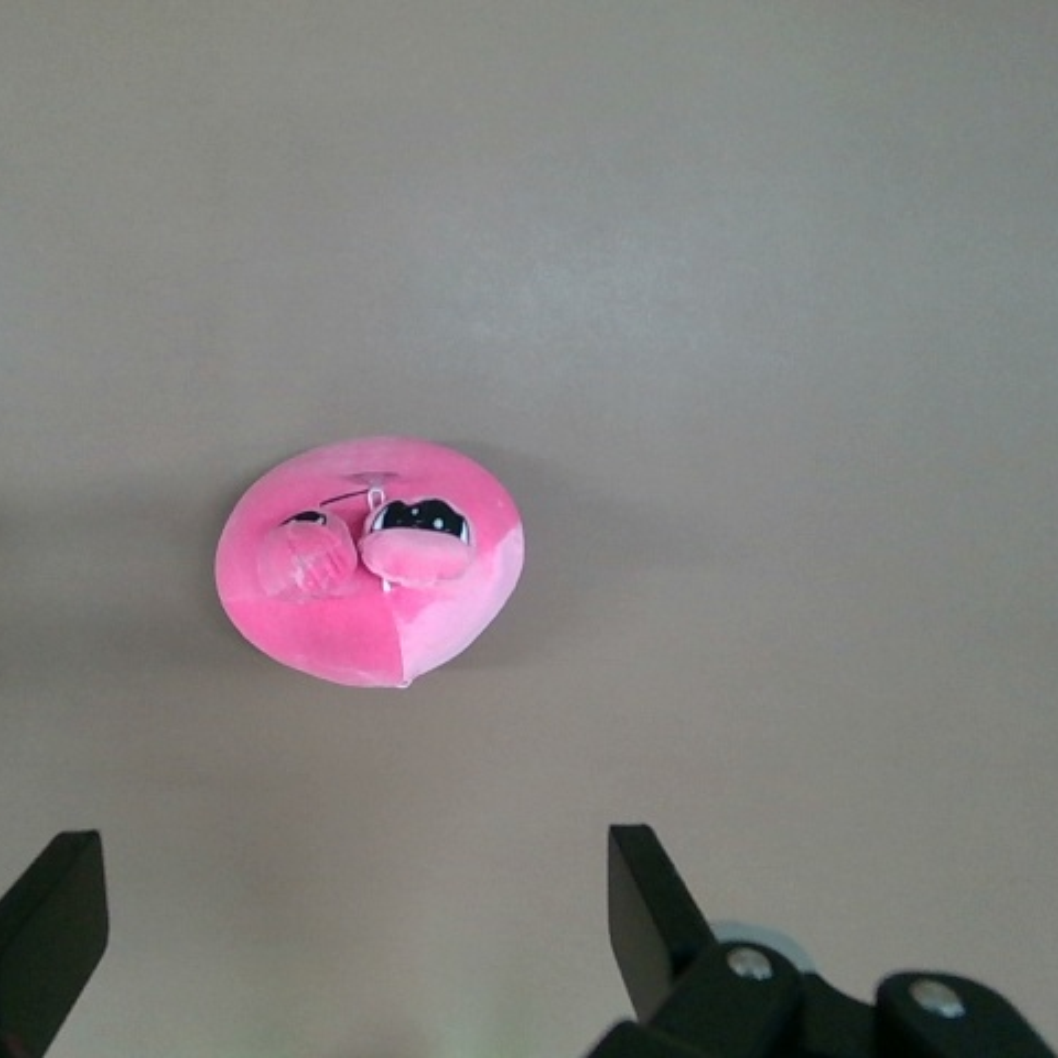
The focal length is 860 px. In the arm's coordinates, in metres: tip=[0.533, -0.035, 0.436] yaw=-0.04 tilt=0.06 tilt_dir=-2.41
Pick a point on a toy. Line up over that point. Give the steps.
Toy: at (369, 560)
Going straight down, the gripper lands at: (409, 573)
Gap right in the image ~ -0.020 m
Gap up in the image ~ 0.005 m
Image right, in the arm's axes = (cos(yaw), sin(yaw)) = (cos(-0.04), sin(-0.04)) = (0.999, -0.040)
Image up, in the arm's axes = (-sin(yaw), cos(yaw)) = (0.040, 0.999)
Move = gap right * image right + gap up * image up = -0.020 * (0.999, -0.040) + 0.005 * (0.040, 0.999) = (-0.020, 0.006) m
Target = tip + move = (0.533, -0.035) + (-0.020, 0.006) = (0.513, -0.029) m
Distance to move = sqrt((-0.020)**2 + 0.006**2) = 0.021 m
Already lined up (within 0.02 m)? 0.021 >= 0.02, so no
